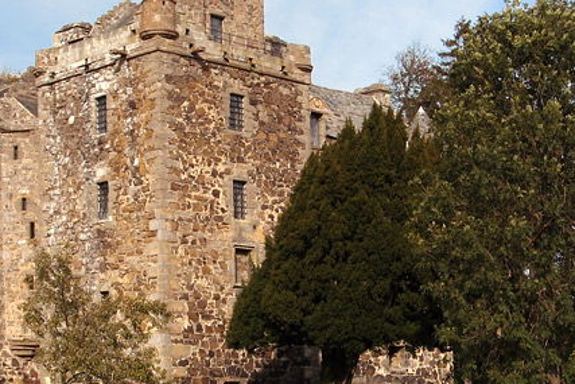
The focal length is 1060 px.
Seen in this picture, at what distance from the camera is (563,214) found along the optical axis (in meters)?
23.7

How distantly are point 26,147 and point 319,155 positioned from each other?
468 inches

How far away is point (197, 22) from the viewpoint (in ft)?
109

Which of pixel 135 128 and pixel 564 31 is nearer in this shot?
pixel 564 31

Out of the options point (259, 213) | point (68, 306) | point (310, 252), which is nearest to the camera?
point (68, 306)

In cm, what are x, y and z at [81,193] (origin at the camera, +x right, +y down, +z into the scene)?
(-653, 5, 3430)

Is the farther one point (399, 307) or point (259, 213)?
point (259, 213)

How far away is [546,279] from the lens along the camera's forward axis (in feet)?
75.6

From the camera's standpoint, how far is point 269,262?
29.8 metres

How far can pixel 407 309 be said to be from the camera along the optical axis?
27687 millimetres

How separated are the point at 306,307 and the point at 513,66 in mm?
8488

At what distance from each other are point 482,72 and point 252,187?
1077 centimetres

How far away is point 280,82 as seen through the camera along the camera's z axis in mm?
35184

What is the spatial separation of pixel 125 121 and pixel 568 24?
14448 millimetres

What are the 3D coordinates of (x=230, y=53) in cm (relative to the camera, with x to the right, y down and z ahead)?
(-178, -441, 3391)

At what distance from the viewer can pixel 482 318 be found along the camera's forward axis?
23.3m

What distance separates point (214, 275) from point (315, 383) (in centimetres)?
537

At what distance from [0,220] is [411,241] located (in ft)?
56.4

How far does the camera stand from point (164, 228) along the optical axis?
31.5m

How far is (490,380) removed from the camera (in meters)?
23.5

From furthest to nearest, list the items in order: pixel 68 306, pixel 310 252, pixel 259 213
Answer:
pixel 259 213
pixel 310 252
pixel 68 306

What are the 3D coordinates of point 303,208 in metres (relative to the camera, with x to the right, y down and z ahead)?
(0.45, 0.45, 29.51)

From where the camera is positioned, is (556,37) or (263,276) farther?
(263,276)
